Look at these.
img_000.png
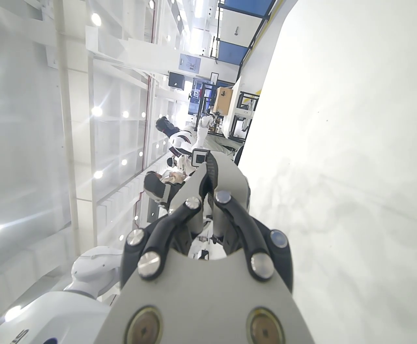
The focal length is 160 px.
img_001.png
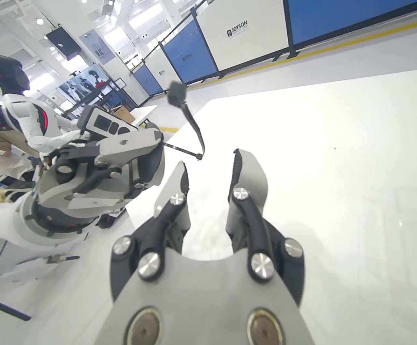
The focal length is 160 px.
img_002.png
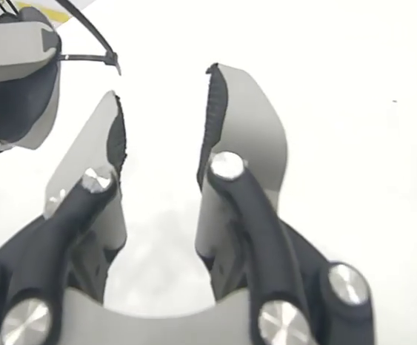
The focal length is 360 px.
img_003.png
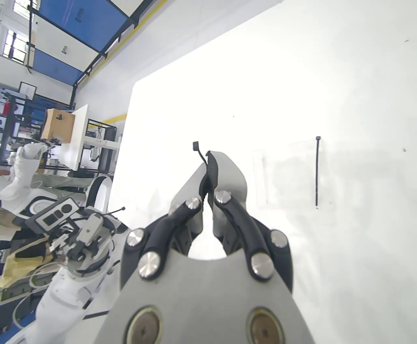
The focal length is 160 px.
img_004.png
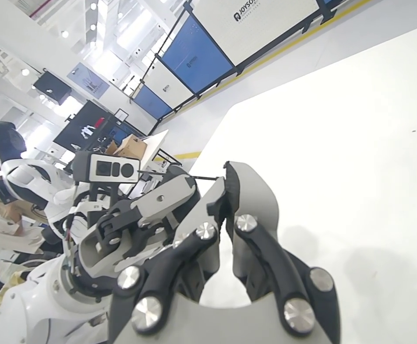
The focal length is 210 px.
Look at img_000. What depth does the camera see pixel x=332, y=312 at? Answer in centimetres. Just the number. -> 14
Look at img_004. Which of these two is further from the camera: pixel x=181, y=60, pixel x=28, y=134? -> pixel x=28, y=134
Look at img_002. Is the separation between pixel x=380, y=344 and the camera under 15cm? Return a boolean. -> False
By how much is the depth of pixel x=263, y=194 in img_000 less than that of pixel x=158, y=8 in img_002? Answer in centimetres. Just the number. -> 15
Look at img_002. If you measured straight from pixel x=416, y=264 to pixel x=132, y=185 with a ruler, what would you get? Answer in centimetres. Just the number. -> 22
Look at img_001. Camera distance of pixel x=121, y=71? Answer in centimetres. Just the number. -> 418
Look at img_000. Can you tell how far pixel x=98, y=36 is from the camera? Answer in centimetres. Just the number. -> 227
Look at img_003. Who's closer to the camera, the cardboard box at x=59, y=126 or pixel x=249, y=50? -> pixel x=249, y=50
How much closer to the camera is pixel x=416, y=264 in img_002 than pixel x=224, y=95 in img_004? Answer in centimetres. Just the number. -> 256
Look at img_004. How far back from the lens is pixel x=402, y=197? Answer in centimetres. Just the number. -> 19
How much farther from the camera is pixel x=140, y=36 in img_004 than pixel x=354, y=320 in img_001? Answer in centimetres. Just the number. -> 467
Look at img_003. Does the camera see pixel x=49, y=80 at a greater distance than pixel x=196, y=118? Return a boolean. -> True
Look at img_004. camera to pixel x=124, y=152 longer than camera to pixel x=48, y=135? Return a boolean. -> False
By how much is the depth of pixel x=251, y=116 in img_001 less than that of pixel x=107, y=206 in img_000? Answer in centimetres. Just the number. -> 339
